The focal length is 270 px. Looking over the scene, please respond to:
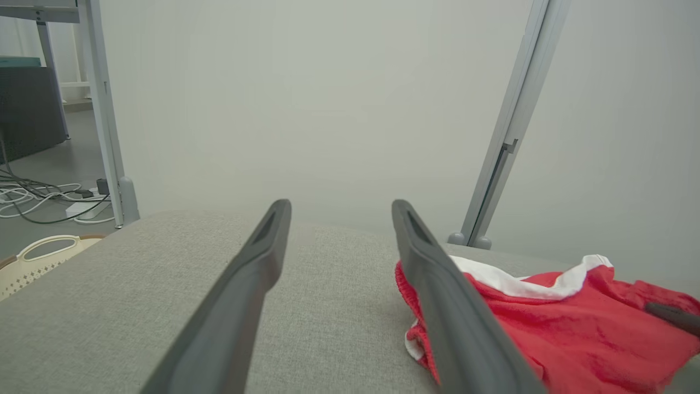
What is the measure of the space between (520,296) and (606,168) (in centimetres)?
58.2

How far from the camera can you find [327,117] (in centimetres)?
66.1

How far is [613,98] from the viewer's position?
1.843ft

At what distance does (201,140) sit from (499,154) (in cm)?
77.3

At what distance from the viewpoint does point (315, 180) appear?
2.391 ft

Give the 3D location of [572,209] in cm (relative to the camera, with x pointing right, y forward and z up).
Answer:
(56.7, 66.8, -5.2)

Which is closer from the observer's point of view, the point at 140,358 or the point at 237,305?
the point at 237,305

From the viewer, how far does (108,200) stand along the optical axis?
118.8cm

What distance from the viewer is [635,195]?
632mm

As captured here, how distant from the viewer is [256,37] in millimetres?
611

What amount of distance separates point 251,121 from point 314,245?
45.0 cm

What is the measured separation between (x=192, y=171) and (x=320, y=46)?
497mm

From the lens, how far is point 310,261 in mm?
341

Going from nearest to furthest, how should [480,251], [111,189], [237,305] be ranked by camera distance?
[237,305] → [480,251] → [111,189]

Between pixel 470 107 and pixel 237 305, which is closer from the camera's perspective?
pixel 237 305

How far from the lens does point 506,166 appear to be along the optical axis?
0.651m

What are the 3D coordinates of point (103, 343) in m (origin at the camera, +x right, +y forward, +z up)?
(-0.203, 0.212, -0.128)

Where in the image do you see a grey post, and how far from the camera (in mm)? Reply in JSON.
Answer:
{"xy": [103, 120], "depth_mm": 767}
